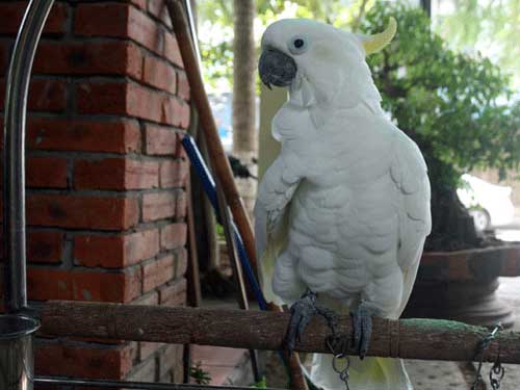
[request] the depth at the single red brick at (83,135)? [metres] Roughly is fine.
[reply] 1.67 m.
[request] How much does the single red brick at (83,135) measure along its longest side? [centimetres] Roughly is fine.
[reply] 20 cm.
